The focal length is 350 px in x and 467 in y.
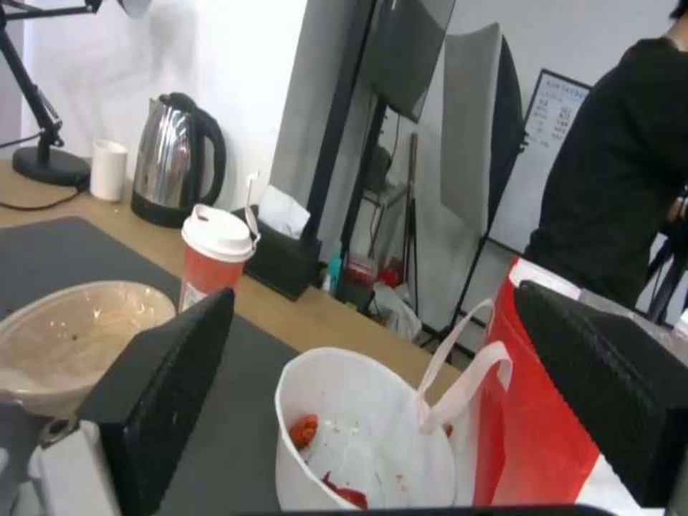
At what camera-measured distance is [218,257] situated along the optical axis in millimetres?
422

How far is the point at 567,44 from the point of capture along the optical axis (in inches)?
98.18

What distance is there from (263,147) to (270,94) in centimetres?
10.1

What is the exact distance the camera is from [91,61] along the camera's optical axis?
990 millimetres

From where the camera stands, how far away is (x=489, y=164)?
1.59 meters

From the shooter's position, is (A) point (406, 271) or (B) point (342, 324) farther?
(A) point (406, 271)

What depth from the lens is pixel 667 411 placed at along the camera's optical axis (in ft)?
0.23

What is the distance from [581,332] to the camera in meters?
0.09

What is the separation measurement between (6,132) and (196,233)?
111.3 centimetres

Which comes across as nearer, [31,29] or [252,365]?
[252,365]

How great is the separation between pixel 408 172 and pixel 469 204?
115.9 centimetres

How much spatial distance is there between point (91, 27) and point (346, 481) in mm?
1125

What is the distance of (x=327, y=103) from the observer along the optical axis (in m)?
1.01

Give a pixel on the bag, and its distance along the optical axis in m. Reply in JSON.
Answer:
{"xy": [534, 423], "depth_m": 0.267}

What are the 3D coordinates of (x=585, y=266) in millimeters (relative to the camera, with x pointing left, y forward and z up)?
(-657, 956, -16)

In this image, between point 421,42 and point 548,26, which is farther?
point 548,26

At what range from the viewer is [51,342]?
0.42 metres

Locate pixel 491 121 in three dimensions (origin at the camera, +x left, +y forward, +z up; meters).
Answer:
(-0.633, 1.529, 0.455)
